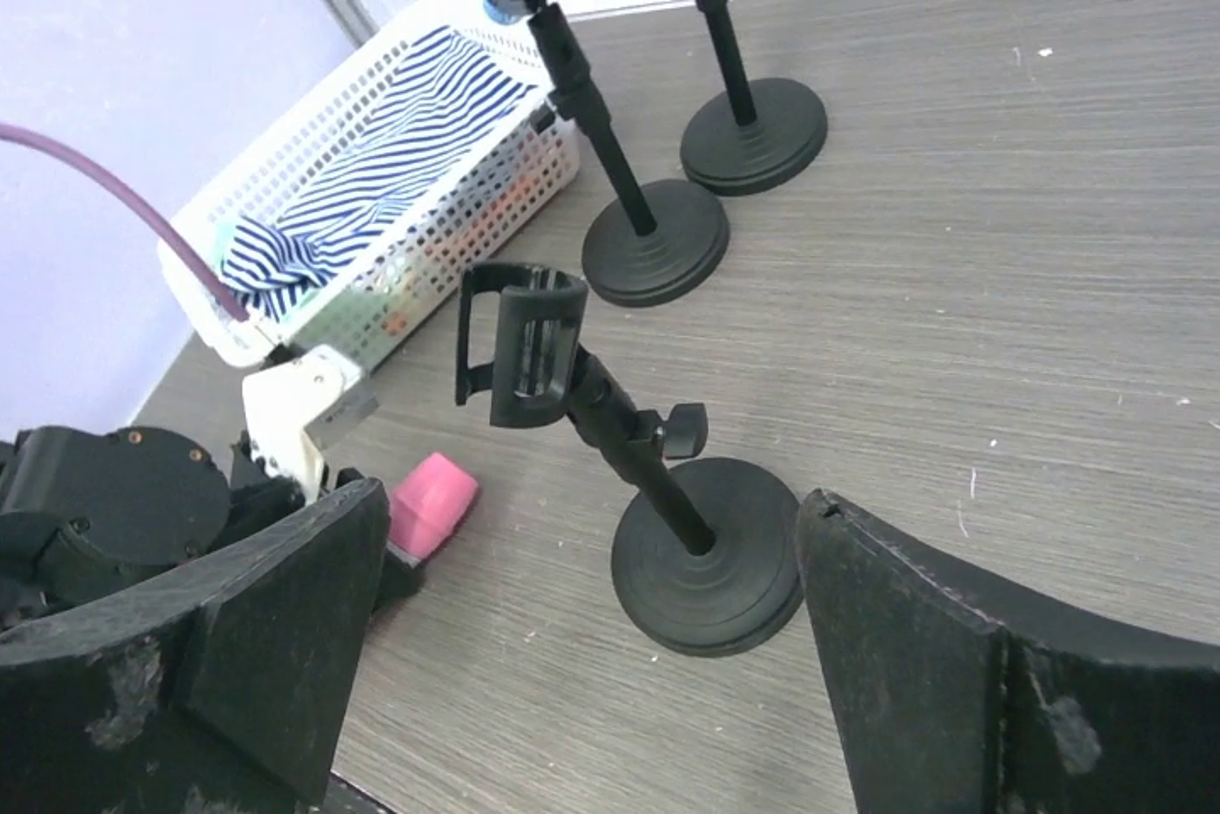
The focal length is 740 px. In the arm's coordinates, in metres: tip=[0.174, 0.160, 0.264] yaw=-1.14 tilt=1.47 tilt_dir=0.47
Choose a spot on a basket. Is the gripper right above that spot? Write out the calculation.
Basket: at (360, 314)
Spot straight below the gripper: (803, 729)
Offset right in the image ≈ -0.264 m
Offset up in the image ≈ 0.292 m
Image right, in the arm's axes = (cos(yaw), sin(yaw)) = (cos(-1.14), sin(-1.14)) = (0.418, -0.909)
Image up, in the arm's axes = (-sin(yaw), cos(yaw)) = (0.909, 0.418)
Move = offset right × image right + offset up × image up = -0.264 × (0.418, -0.909) + 0.292 × (0.909, 0.418) = (0.155, 0.362) m
New position = tip + move = (0.174, 0.160) + (0.155, 0.362) = (0.329, 0.522) m
Length of the move = √(0.155² + 0.362²) = 0.394 m
Lined up (within 0.02 m)? 0.394 ≥ 0.02, so no
